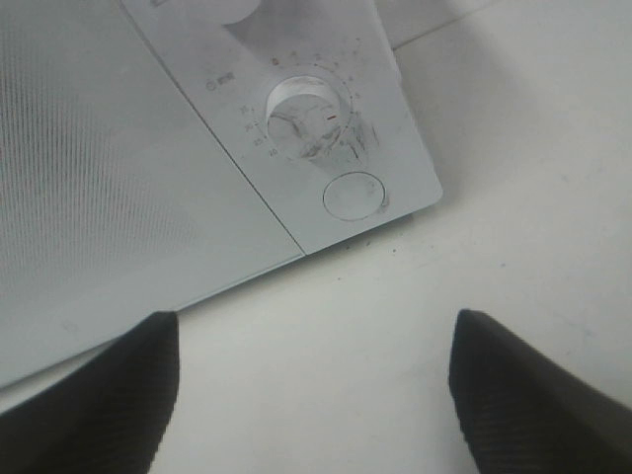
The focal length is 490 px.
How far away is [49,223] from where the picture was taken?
0.931ft

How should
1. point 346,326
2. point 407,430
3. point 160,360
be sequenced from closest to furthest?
point 160,360
point 407,430
point 346,326

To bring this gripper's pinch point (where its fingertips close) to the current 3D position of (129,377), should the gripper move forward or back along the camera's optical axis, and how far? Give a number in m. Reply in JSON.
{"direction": "back", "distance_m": 0.031}

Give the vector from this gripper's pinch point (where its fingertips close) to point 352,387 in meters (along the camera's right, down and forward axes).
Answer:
(0.018, 0.056, 0.135)

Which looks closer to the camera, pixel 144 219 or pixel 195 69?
pixel 195 69

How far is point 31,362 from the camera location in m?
0.370

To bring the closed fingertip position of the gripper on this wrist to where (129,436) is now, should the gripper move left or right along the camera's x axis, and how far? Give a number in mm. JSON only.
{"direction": "left", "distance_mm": 34}

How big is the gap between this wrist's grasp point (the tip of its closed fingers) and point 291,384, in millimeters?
166

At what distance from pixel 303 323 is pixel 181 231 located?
0.092 m

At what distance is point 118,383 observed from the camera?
85mm

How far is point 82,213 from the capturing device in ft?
0.921

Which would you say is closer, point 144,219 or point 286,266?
point 144,219

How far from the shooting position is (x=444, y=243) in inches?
11.45

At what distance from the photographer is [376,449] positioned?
0.746ft

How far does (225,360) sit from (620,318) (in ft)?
0.710

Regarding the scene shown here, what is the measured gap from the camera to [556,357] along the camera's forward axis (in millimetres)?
217

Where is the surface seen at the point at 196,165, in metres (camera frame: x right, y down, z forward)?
(-0.064, -0.028, 0.263)

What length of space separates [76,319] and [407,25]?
1.352 ft

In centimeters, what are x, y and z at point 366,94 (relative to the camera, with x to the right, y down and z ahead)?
(2.5, -6.1, 24.1)

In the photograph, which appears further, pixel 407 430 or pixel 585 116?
pixel 585 116

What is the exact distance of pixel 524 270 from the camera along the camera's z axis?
25.3 centimetres

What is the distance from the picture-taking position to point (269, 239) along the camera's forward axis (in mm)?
302

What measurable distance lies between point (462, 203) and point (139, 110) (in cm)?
19.3

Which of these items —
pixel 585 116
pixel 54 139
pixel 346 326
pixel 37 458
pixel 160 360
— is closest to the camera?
pixel 37 458

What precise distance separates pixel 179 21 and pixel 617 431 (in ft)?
0.687

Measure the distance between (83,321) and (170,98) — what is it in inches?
7.41

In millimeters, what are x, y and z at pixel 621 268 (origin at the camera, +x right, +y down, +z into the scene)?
(141, 23, 230)
